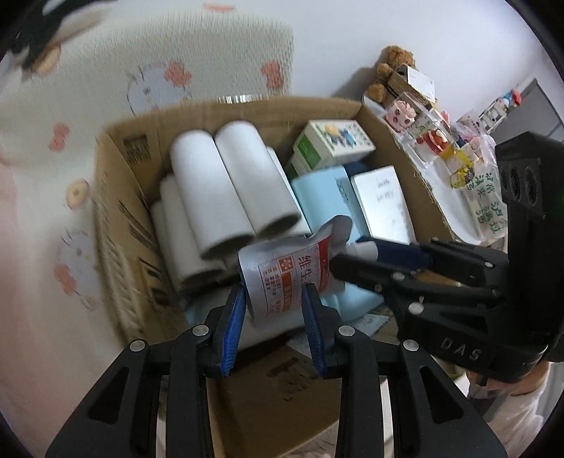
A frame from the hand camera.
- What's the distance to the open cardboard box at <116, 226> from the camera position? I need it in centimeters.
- 10.3 cm
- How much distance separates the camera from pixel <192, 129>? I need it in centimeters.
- 15.9 cm
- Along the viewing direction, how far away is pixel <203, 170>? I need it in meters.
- 0.150 m
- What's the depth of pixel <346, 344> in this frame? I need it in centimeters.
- 6.9 cm
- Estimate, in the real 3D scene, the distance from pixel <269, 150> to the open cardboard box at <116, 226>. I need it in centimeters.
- 16.3 cm
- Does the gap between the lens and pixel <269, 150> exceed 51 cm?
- No
